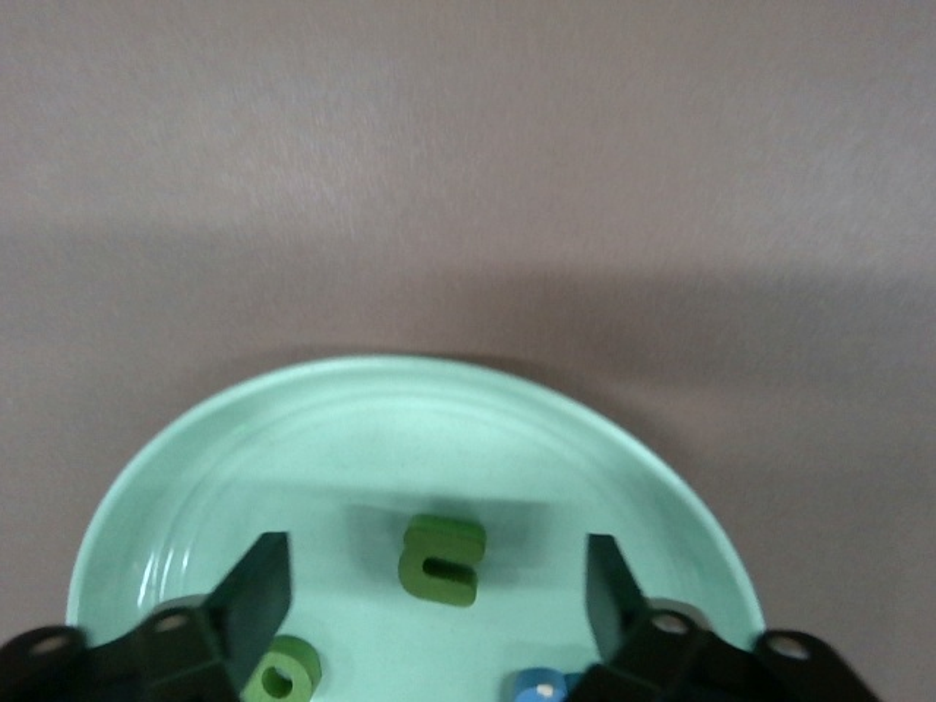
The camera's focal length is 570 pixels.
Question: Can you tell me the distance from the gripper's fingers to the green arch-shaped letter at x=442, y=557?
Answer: 4 millimetres

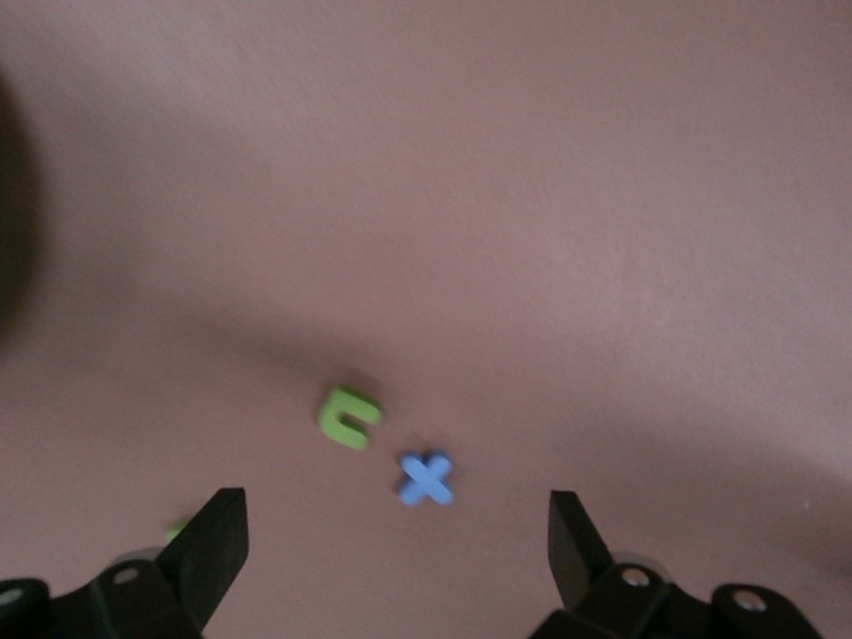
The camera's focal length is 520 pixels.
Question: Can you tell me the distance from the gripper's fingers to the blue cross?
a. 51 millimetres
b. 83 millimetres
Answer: b. 83 millimetres

